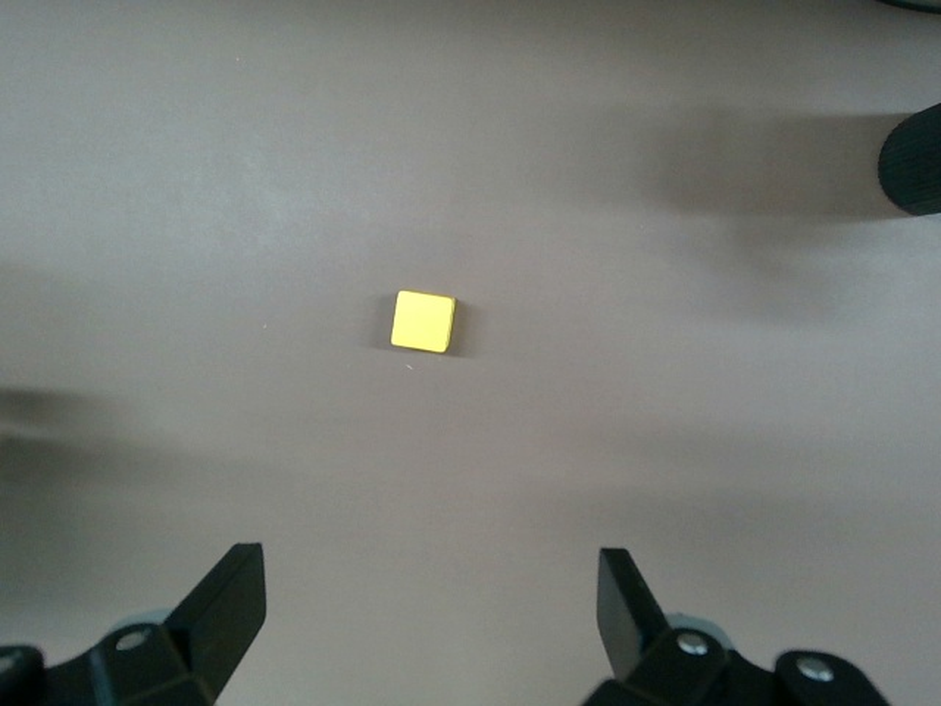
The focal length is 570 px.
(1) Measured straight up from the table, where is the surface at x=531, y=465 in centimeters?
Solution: 0.0 centimeters
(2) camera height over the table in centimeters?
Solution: 56.1 centimeters
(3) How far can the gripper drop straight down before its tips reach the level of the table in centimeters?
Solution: 40.6 centimeters
